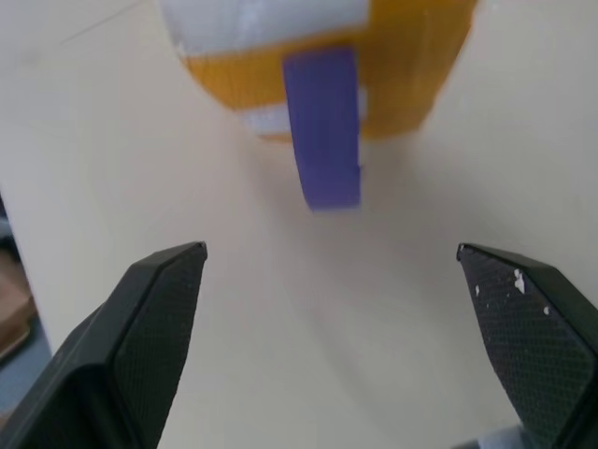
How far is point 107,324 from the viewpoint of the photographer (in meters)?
0.062

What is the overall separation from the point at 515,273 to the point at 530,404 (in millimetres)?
26

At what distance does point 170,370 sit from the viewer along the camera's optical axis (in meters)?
0.075

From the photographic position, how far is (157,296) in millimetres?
70

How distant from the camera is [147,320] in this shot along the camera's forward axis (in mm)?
66

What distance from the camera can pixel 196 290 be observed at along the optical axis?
95 mm

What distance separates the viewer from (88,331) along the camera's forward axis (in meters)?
0.061

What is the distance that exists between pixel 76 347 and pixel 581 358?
83 millimetres

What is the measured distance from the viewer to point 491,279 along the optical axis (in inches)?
3.39

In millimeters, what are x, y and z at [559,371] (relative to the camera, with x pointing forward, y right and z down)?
(63, 45, 25)

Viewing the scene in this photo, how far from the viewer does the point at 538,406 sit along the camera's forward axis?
6.9 centimetres

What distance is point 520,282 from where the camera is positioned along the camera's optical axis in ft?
0.246

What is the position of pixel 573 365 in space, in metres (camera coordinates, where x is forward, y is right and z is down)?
(0.061, 0.046, 0.023)

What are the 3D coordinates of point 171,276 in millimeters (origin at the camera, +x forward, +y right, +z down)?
(78, -27, 11)
